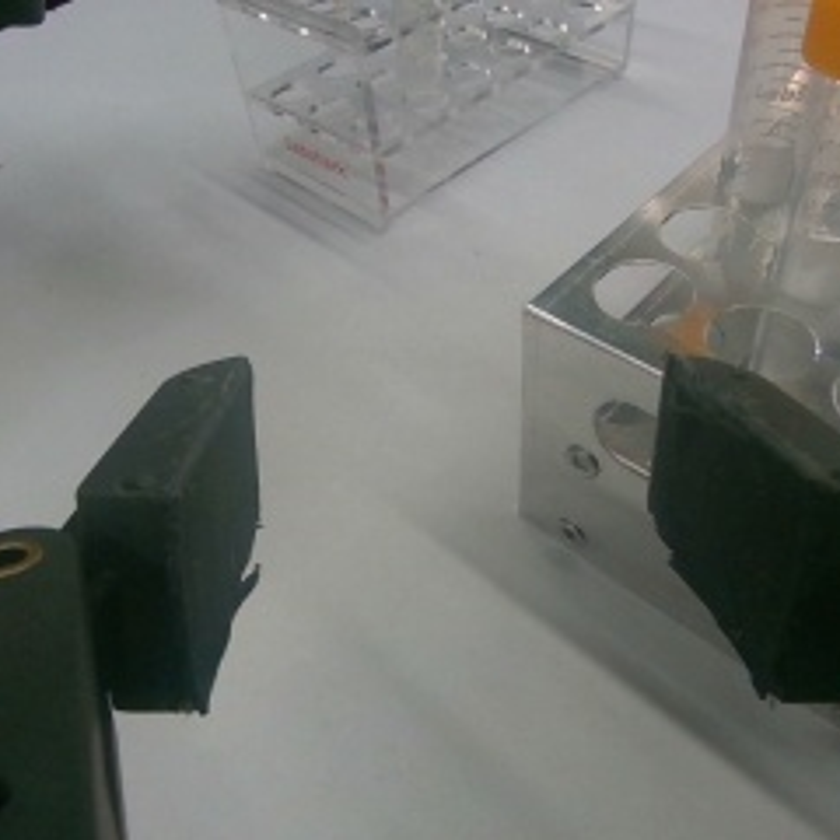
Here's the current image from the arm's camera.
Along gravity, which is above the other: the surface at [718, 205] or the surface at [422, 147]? the surface at [718, 205]
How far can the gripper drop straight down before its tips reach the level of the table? 8.3cm
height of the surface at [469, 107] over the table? 2.7cm
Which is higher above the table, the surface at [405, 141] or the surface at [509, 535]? the surface at [405, 141]
